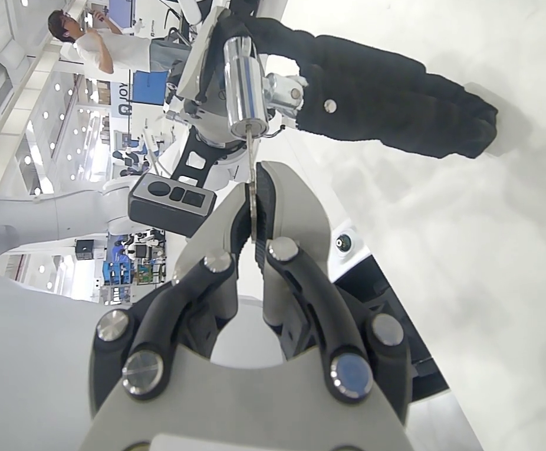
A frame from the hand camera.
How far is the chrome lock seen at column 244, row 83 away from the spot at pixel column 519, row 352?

298 mm or so.

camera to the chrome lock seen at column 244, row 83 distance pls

Maybe 129 mm.

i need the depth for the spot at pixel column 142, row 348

I'd estimate 64 mm.

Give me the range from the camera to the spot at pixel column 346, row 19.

Estimated at 402 mm.

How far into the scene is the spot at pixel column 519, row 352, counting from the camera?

Somewhere near 256 mm.

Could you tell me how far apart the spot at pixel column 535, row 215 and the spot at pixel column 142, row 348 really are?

Roughly 296 mm in a straight line.

